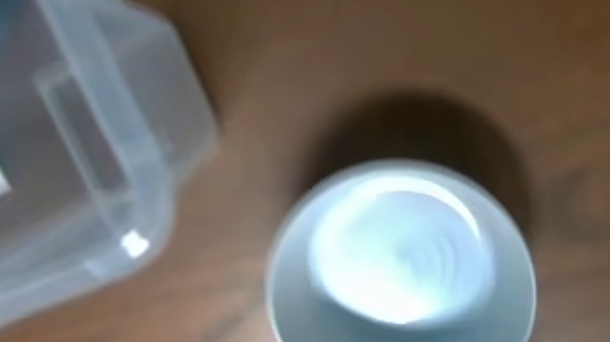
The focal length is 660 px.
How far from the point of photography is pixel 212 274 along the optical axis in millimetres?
348

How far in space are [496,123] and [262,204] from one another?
0.12 meters

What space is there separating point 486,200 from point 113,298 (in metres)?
0.20

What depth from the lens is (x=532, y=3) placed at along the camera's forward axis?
297mm

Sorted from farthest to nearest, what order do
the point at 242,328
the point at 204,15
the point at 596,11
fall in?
the point at 242,328 > the point at 204,15 > the point at 596,11

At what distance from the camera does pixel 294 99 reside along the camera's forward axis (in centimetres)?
32.4

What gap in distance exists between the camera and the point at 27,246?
36.0 centimetres

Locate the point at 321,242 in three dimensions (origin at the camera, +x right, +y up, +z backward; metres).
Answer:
(0.009, -0.036, -0.330)

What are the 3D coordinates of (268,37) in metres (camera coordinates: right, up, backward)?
(-0.017, 0.065, -0.320)

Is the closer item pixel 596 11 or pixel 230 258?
pixel 596 11

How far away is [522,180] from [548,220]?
24 mm

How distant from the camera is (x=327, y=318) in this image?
32.6 centimetres

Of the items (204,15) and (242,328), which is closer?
(204,15)

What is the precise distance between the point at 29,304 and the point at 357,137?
0.20m

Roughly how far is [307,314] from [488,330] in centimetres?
9.0

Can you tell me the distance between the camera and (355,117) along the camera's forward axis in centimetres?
32.1

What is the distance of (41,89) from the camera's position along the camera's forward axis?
1.118 feet

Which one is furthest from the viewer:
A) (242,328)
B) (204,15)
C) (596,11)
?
(242,328)

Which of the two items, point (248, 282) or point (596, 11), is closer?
point (596, 11)

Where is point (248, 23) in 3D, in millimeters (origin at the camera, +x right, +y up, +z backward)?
(-27, 72, -321)

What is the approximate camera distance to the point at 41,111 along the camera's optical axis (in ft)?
1.13

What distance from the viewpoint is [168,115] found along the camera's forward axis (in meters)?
0.33

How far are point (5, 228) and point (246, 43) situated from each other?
0.16m
